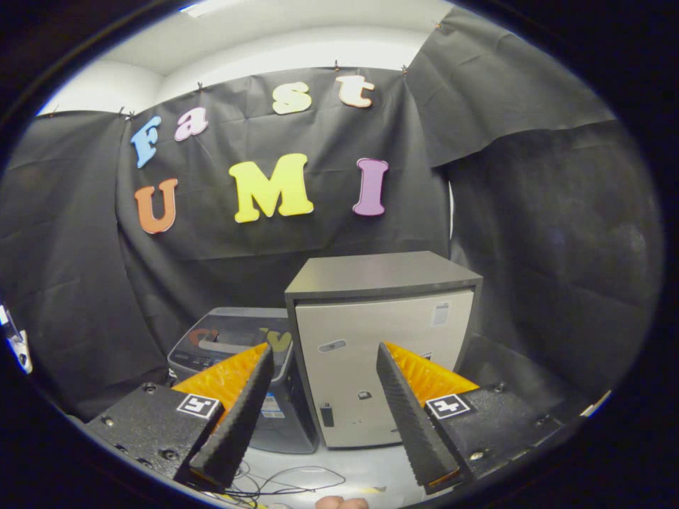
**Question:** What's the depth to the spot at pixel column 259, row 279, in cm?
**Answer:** 101.8 cm

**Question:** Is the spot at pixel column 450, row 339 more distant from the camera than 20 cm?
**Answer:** yep

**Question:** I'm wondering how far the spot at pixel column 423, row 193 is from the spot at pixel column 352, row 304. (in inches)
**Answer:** 29.7 in

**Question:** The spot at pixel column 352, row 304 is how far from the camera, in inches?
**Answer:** 15.5 in

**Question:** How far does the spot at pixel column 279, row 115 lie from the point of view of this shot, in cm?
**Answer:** 84.0 cm

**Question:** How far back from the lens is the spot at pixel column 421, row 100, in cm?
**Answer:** 77.5 cm

